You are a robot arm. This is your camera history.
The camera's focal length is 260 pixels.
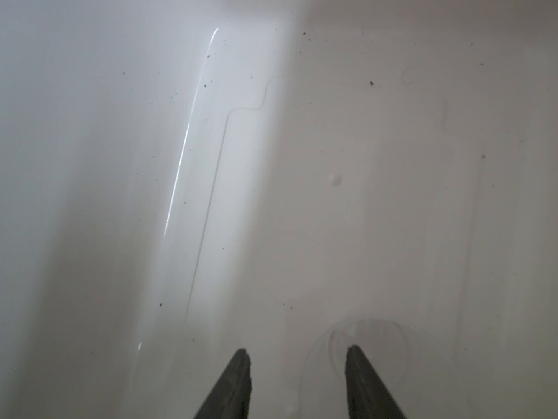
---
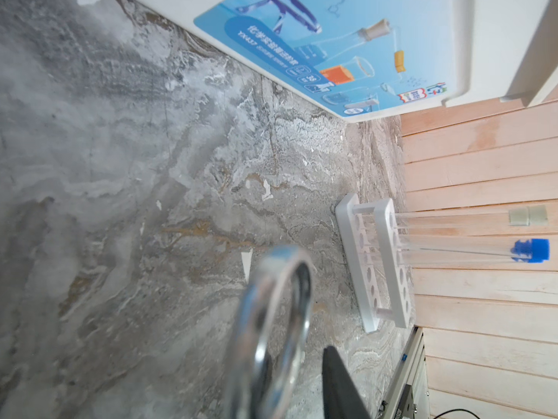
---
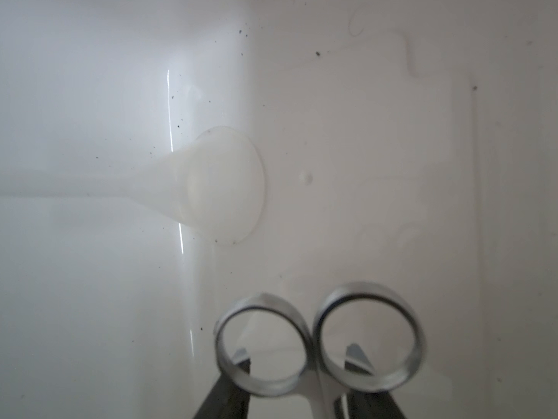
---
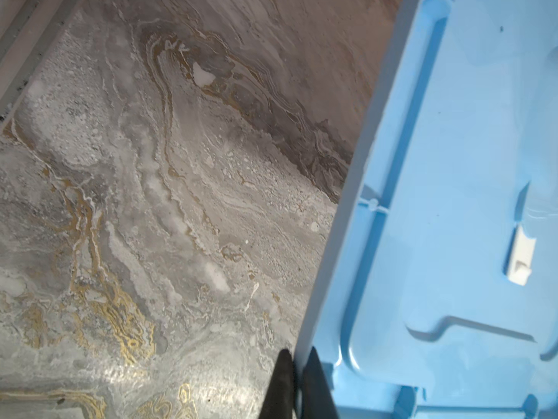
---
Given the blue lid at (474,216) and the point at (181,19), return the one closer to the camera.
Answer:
Of the blue lid at (474,216) and the point at (181,19), the one in front from the camera's view is the blue lid at (474,216).
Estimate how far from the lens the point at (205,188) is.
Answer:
The range from the camera to the point at (205,188) is 251 mm.
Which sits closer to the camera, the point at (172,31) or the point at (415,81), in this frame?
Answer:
Of the point at (172,31) and the point at (415,81), the camera is closer to the point at (415,81).
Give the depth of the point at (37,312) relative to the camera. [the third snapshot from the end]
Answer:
The camera's distance to the point at (37,312) comes out to 86 mm.
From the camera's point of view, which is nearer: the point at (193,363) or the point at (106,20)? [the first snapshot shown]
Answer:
The point at (193,363) and the point at (106,20) differ in depth, and the closer of them is the point at (106,20).
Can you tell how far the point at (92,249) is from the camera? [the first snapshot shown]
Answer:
Looking through the camera, the point at (92,249) is about 117 mm away.
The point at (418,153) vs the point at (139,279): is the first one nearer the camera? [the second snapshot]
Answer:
no
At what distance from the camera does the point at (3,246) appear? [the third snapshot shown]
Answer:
The z-distance from the camera to the point at (3,246) is 113 mm.
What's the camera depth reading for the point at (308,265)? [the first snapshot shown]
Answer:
Along the camera's viewing axis, the point at (308,265) is 135 mm out.
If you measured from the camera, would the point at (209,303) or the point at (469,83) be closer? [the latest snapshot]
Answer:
Of the point at (209,303) and the point at (469,83), the lower depth value goes to the point at (469,83).
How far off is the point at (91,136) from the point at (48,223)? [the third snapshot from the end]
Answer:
The direct distance between the point at (48,223) and the point at (91,136) works out to 32 mm.
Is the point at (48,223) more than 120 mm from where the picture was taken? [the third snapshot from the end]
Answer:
no
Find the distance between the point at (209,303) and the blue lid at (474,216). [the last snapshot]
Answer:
A straight line from the point at (209,303) to the blue lid at (474,216) would be 222 mm long.
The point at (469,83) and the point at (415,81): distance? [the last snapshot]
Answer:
The actual distance between the point at (469,83) and the point at (415,81) is close to 32 mm.
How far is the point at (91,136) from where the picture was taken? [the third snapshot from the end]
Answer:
The estimated depth of the point at (91,136) from the camera is 102 mm.
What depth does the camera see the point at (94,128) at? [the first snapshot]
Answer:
Measured from the camera, the point at (94,128) is 111 mm away.
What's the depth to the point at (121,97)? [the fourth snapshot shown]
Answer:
By my estimate, the point at (121,97) is 234 mm from the camera.
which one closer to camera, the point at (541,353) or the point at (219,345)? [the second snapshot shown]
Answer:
Comparing the point at (541,353) and the point at (219,345), the smaller distance from the camera belongs to the point at (219,345).
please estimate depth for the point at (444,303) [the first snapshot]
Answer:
Measured from the camera, the point at (444,303) is 115 mm away.
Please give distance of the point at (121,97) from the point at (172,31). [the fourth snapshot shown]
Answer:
As the crow flies, the point at (121,97) to the point at (172,31) is 75 mm.
